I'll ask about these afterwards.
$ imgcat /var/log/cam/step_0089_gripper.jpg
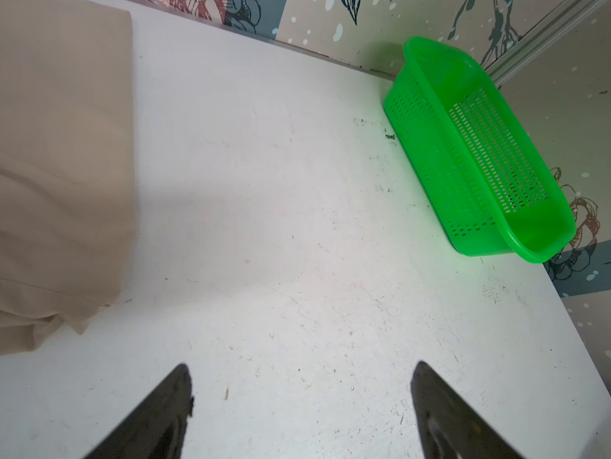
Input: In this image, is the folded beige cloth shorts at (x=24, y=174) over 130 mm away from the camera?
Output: Yes
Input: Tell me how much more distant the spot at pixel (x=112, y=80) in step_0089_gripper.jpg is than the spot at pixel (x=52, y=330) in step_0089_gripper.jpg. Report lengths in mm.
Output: Around 83 mm deeper.
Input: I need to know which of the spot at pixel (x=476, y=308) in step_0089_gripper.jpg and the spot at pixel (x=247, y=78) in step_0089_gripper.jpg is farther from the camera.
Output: The spot at pixel (x=476, y=308) in step_0089_gripper.jpg, I'd say.
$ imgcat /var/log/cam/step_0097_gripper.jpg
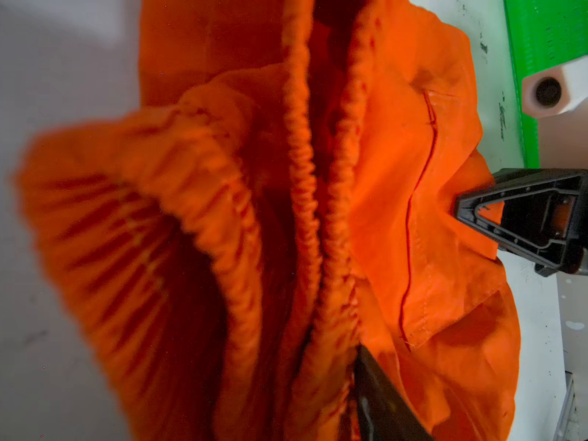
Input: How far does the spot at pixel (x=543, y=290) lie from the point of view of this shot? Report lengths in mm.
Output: Close to 430 mm.
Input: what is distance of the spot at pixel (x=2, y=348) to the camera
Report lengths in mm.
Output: The depth is 63 mm.
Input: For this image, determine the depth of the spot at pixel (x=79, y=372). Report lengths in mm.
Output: It's about 72 mm away.
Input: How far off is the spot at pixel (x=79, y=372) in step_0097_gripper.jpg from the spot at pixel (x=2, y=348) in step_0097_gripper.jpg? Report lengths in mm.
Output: I'd say 18 mm.
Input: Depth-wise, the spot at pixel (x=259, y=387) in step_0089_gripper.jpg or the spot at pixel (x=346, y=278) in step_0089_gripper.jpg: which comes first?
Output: The spot at pixel (x=259, y=387) in step_0089_gripper.jpg is nearer.
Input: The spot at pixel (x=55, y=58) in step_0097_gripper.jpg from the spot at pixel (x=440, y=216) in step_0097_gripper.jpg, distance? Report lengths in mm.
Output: Close to 196 mm.
